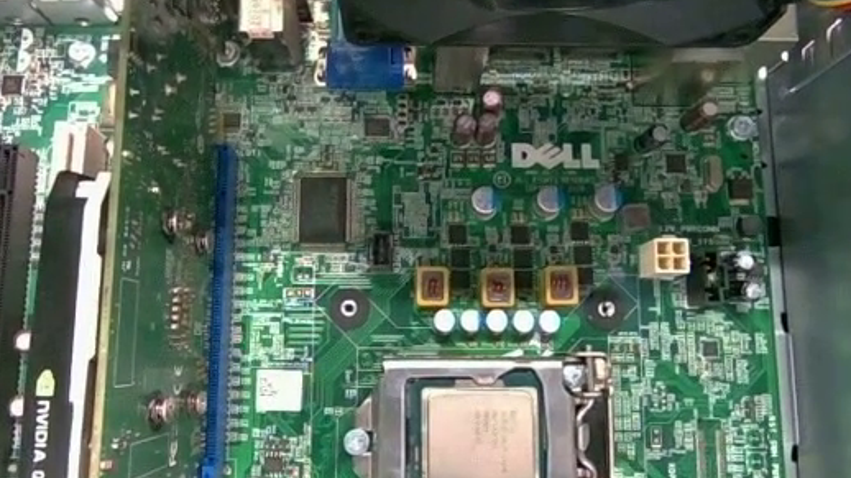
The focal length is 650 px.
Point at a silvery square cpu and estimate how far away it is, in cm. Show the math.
Location: (482, 444)
Edges: (423, 441), (538, 441)
Apparent size = 538 − 423 = 115 px
True size ≈ 3.2 cm
Distance from the camera = focal length × true size / apparent size = 650 × 3.2 / 115 = 18.1 cm
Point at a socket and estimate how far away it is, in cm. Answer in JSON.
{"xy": [588, 429], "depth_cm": 18.3}
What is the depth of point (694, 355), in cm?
18.8
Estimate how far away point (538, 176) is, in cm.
19.5
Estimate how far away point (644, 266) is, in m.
0.188
